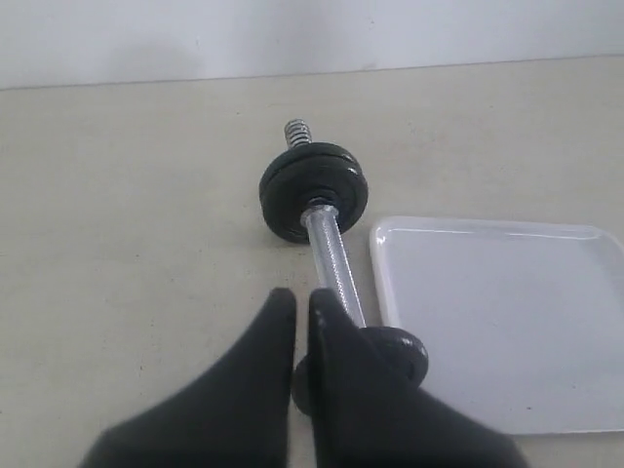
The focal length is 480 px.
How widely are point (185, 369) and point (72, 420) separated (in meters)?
0.079

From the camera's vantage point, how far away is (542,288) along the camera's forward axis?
44.8 cm

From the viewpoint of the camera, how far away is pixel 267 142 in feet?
1.738

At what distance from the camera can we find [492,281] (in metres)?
0.446

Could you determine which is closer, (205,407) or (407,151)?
(205,407)

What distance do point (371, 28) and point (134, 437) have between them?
1.917 feet

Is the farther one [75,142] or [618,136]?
[618,136]

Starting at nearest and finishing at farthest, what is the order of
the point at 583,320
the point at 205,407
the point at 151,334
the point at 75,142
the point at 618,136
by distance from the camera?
the point at 205,407 → the point at 151,334 → the point at 583,320 → the point at 75,142 → the point at 618,136

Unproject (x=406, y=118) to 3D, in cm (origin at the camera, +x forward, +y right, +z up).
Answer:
(58.6, 11.7, 11.4)

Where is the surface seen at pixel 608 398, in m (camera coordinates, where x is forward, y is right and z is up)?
(0.384, 0.237, -0.148)

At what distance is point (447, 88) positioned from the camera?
0.636 m

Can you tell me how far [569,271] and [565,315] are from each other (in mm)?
53

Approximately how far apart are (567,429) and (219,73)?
0.500 meters

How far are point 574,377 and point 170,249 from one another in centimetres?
35.5

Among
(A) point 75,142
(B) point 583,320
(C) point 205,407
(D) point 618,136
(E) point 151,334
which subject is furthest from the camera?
(D) point 618,136

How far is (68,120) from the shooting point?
51.6 cm

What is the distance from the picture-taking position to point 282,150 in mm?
524

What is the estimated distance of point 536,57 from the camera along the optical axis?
2.269 feet

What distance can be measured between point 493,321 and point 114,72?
0.472 meters

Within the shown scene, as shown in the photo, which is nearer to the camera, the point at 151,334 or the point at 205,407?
the point at 205,407

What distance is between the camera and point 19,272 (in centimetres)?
39.5

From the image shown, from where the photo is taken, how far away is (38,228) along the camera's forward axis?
425mm

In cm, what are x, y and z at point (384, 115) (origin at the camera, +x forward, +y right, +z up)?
(58.5, 9.1, 11.8)
